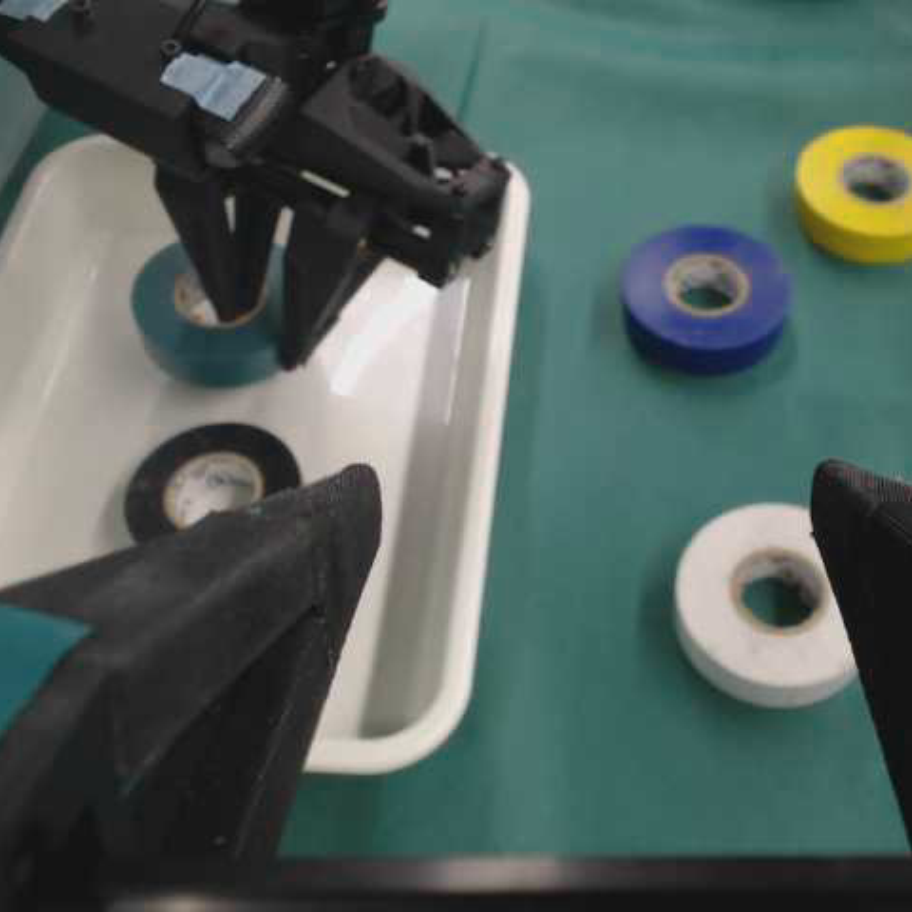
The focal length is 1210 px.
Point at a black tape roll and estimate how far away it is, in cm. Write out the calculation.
Location: (217, 466)
Edges: (126, 500), (286, 444)
Apparent size = sqrt((286 - 126)^2 + (500 - 444)^2) = 170 px
Physical size: about 6.4 cm
Distance from the camera = focal length * physical size / apparent size = 1210 * 6.4 / 170 = 45.6 cm
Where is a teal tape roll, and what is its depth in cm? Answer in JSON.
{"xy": [206, 356], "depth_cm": 48.2}
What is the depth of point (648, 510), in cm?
49.4
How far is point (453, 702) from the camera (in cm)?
40.0
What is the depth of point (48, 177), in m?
0.543
